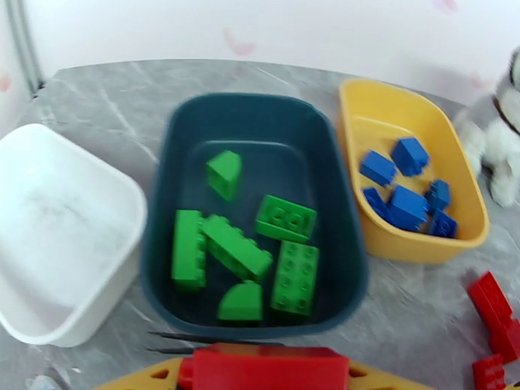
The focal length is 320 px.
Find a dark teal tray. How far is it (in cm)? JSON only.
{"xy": [283, 140], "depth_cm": 35.7}
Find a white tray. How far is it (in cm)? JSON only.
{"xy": [59, 217], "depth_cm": 28.3}
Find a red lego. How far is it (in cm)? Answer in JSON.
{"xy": [489, 373], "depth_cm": 21.7}
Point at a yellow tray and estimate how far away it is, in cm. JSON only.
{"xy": [381, 113], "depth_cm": 40.5}
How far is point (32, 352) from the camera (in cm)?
20.5
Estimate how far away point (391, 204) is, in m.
0.30
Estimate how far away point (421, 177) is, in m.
0.37
